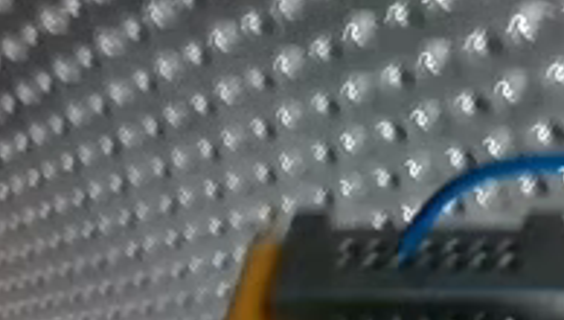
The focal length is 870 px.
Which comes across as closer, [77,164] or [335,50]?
[335,50]

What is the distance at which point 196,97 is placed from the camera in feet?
0.872

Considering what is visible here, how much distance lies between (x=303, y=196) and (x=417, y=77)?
0.238 ft

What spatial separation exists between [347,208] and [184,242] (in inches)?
3.42

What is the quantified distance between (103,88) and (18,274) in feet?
0.565

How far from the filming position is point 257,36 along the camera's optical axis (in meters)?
0.234

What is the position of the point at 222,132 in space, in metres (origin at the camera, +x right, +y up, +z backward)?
(-0.018, 0.008, -0.272)

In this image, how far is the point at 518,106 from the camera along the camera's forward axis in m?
0.203

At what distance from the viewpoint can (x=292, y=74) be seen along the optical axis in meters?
0.237

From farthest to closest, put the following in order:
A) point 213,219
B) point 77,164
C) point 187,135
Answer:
point 77,164
point 213,219
point 187,135

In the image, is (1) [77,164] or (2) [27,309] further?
(2) [27,309]

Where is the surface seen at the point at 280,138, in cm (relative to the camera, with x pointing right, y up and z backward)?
(0.0, 0.6, -25.9)

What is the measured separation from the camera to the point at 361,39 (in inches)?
8.47

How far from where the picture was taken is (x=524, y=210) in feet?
0.743

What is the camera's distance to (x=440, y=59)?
206 millimetres

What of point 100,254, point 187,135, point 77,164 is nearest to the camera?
point 187,135

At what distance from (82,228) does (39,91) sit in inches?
2.93

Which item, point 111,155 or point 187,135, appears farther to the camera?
point 111,155

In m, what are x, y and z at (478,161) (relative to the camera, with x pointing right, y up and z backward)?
(0.051, 0.000, -0.224)

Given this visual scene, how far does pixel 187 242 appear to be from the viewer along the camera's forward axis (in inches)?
12.99

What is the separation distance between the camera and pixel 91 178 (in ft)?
1.088

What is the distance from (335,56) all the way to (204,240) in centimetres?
12.0

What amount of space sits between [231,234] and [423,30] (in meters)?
0.132
